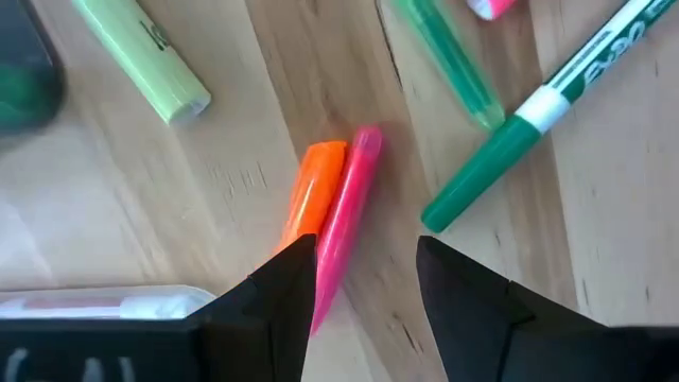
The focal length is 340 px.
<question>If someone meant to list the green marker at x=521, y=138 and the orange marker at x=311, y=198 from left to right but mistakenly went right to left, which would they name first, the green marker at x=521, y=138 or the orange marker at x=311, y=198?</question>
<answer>the green marker</answer>
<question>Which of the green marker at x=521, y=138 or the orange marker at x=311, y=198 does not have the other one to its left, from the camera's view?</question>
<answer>the orange marker</answer>
